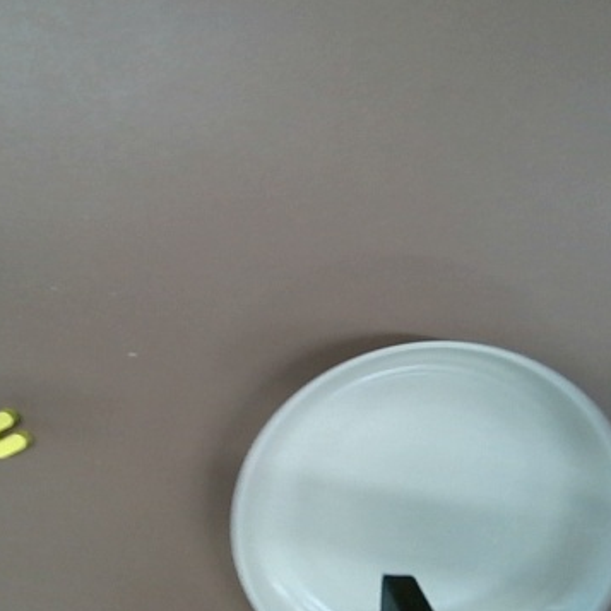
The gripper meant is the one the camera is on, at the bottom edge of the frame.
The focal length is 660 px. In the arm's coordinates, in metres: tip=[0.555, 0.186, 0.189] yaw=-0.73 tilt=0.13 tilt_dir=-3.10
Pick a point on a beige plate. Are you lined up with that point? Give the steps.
Beige plate: pixel (433, 509)
Going straight down, the gripper lands at: (244, 387)
Error right in the image ≈ 0.102 m
Error up in the image ≈ -0.066 m
Image right, in the arm's axes = (cos(yaw), sin(yaw)) = (cos(-0.73), sin(-0.73)) = (0.745, -0.667)
Image up, in the arm's axes = (-sin(yaw), cos(yaw)) = (0.667, 0.745)
Move = error right × image right + error up × image up = 0.102 × (0.745, -0.667) + (-0.066) × (0.667, 0.745) = (0.032, -0.117) m
Goal = tip + move = (0.555, 0.186) + (0.032, -0.117) = (0.587, 0.069) m
Distance to move = √(0.032² + (-0.117)²) = 0.121 m
Lined up (within 0.02 m)? 0.121 ≥ 0.02, so no
